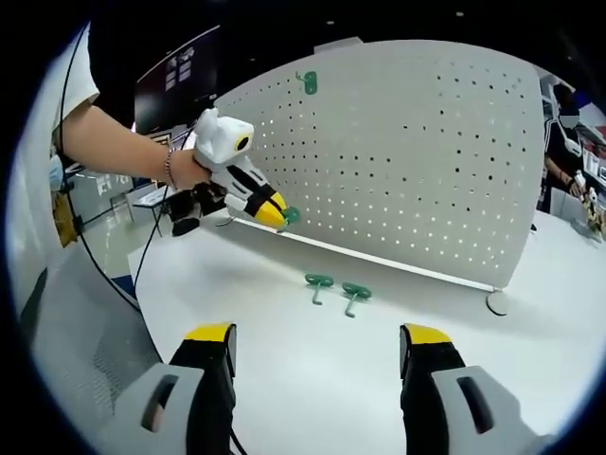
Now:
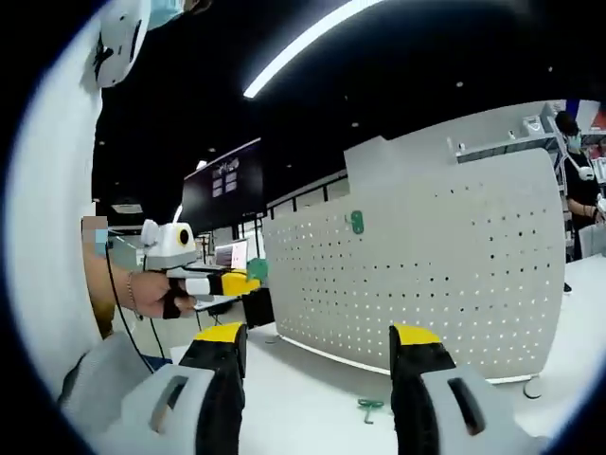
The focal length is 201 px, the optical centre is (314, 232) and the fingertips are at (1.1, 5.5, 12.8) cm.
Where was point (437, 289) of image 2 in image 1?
[394, 172]
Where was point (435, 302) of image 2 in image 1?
[389, 182]
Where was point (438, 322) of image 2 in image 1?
[393, 209]
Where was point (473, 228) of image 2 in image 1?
[441, 118]
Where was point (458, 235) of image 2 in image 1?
[423, 123]
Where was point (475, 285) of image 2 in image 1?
[437, 176]
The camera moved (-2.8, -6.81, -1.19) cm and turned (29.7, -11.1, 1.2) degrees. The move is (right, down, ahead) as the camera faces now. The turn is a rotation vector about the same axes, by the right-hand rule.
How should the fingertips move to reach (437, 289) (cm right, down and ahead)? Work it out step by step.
In image 1: (394, 172)
Lens distortion: too large to triangulate
Depth ≈ 26.3 cm
Right of the camera ≈ 19.4 cm
Down from the camera ≈ 8.9 cm
Offset = (right, down, depth) − fingertips = (19.4, 8.9, 26.3) − (1.1, 5.5, 12.8) = (18.3, 3.4, 13.5) cm
If I closed now, would that point be between the fingertips? no
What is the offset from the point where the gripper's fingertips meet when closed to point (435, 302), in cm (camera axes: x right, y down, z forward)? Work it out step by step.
In image 1: (389, 182)
Lens distortion: too large to triangulate
Depth ≈ 26.6 cm
Right of the camera ≈ 19.4 cm
Down from the camera ≈ 11.3 cm
Offset = (right, down, depth) − fingertips = (19.4, 11.3, 26.6) − (1.1, 5.5, 12.8) = (18.3, 5.8, 13.8) cm
If I closed now, would that point be between the fingertips? no
